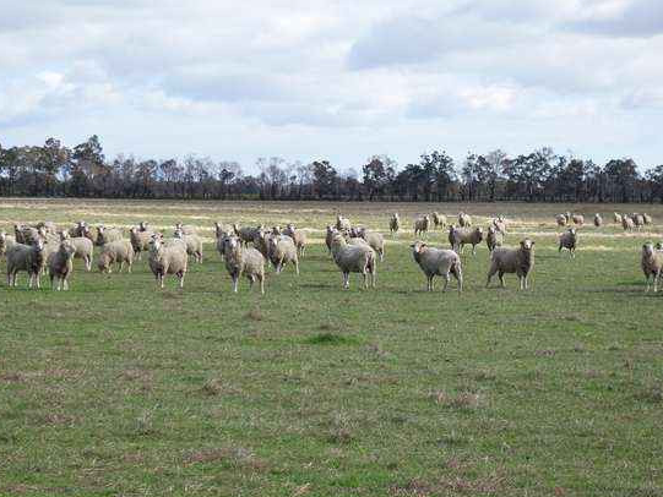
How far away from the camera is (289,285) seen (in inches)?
1139

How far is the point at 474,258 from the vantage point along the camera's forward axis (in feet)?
133

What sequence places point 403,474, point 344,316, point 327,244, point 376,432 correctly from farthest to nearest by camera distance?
point 327,244 > point 344,316 > point 376,432 > point 403,474

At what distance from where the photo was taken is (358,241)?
1317 inches

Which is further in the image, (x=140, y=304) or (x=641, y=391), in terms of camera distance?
(x=140, y=304)

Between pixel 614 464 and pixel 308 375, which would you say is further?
pixel 308 375

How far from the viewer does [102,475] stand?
9.46m

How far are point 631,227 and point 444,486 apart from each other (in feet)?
222

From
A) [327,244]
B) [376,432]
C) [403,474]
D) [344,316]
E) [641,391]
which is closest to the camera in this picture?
[403,474]

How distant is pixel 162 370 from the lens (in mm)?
15069

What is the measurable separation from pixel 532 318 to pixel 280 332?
658 centimetres

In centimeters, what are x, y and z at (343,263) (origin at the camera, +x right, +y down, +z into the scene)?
(41, 51, 2955)

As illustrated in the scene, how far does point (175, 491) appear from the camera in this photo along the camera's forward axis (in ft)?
29.6

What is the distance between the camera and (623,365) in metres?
15.9

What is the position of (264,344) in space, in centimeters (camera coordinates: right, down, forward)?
(-135, 193, 1777)

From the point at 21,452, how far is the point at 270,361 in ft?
20.5

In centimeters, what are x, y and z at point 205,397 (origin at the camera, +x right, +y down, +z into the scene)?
(-187, 220, 1317)

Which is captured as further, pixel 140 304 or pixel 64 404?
pixel 140 304

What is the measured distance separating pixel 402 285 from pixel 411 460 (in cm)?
1930

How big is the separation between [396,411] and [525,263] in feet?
57.7

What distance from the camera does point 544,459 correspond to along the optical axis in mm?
10321

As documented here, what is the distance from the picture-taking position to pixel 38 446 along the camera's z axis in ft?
34.4

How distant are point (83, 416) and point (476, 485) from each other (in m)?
5.45
